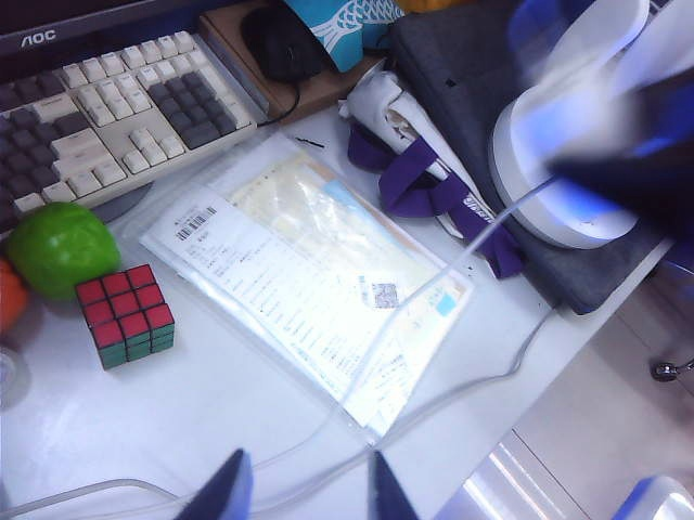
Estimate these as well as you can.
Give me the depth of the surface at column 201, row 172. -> Somewhere near 519 mm.
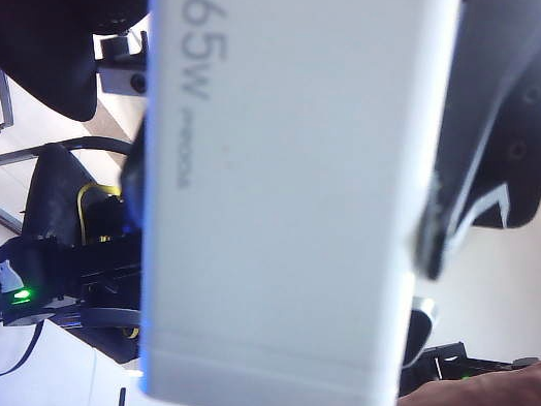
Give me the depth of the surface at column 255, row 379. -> Somewhere near 73 mm.
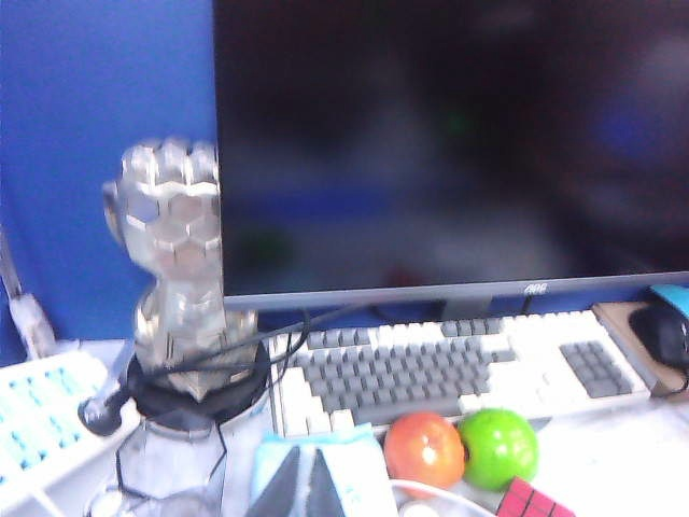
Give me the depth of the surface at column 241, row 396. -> Somewhere near 511 mm.
